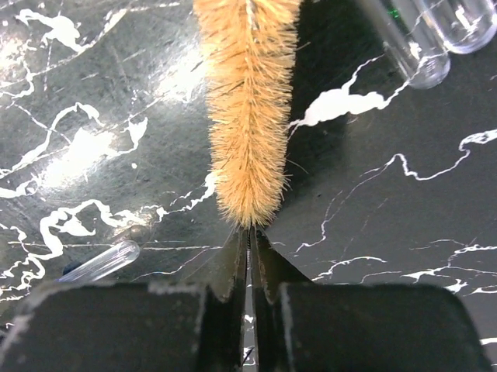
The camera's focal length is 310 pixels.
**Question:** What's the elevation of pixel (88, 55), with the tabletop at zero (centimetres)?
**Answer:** 0.0 centimetres

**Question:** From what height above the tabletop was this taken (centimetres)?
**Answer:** 10.5 centimetres

